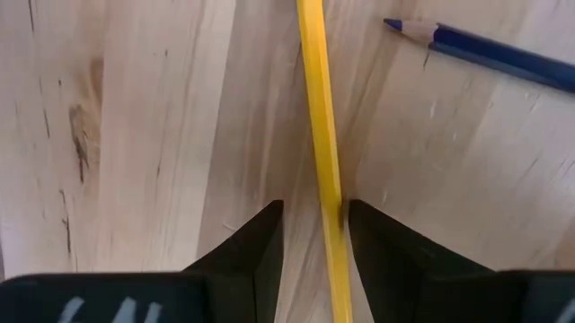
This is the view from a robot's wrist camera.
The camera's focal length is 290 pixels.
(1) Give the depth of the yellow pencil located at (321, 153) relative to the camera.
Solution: About 10.1 centimeters
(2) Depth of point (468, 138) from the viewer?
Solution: About 10.0 centimeters
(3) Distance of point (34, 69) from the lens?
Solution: About 10.6 centimeters
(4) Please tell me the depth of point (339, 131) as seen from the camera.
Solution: About 10.3 centimeters
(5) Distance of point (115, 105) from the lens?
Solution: About 10.7 centimeters
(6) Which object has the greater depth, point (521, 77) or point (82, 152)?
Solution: Point (82, 152)
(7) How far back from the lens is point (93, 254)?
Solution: About 12.4 centimeters
